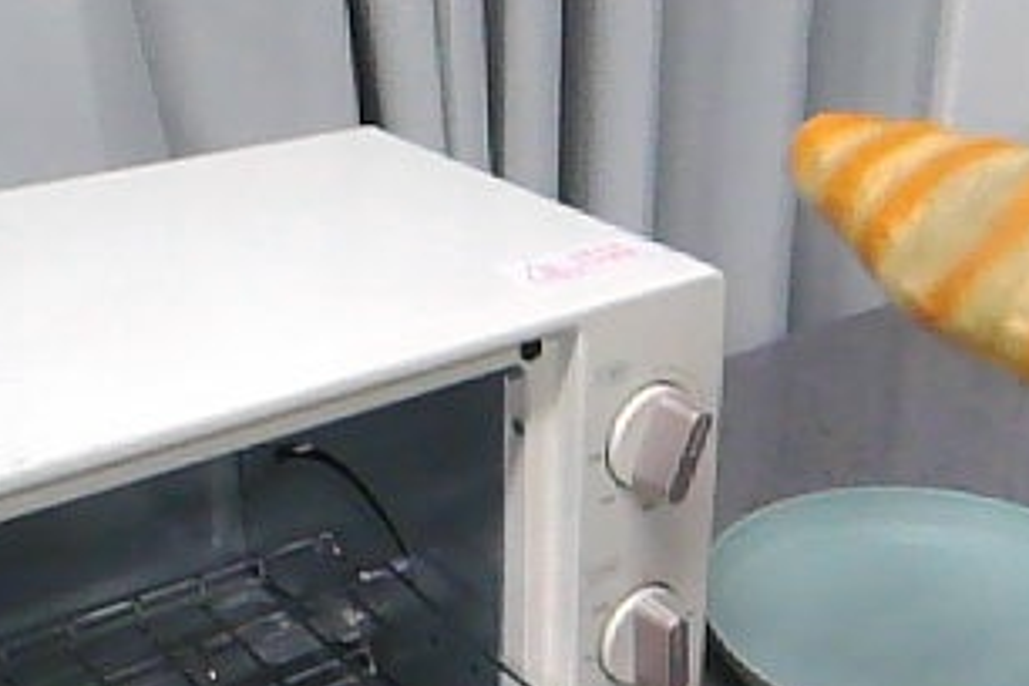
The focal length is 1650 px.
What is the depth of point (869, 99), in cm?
98.8
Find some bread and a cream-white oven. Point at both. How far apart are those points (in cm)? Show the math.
Bread: at (983, 253), depth ~ 46.5 cm
Cream-white oven: at (92, 385), depth ~ 42.9 cm
Offset in the image plane ~ 24.2 cm
Depth offset = 46.5 - 42.9 = 3.6 cm
Total distance = sqrt(offset in the image plane**2 + depth offset**2) = sqrt(24.2**2 + 3.6**2) = 24.5 cm
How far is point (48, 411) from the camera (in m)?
0.415
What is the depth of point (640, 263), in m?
0.520
